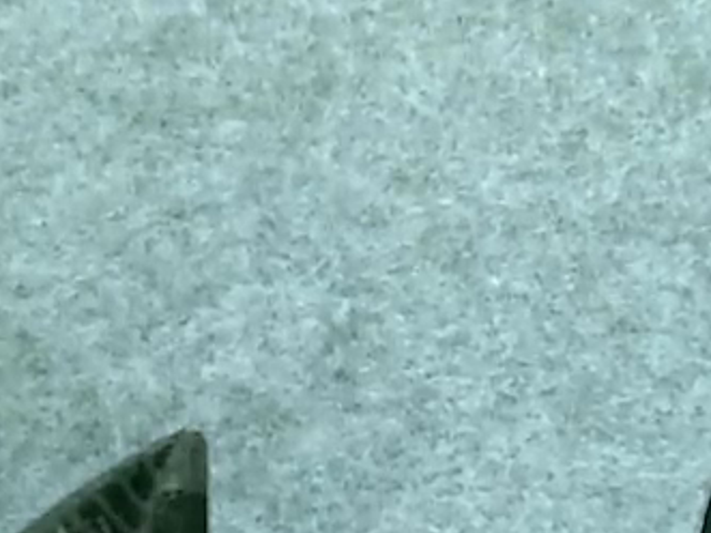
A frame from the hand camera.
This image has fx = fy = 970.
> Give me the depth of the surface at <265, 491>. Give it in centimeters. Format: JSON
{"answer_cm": 16.0}
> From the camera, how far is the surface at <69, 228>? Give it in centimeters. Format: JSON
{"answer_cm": 16.8}
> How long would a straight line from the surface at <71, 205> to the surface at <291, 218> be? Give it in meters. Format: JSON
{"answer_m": 0.039}
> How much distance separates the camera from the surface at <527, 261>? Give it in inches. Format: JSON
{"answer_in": 7.1}
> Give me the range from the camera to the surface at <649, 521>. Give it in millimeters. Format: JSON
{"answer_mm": 170}
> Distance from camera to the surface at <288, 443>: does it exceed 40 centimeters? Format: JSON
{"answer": false}
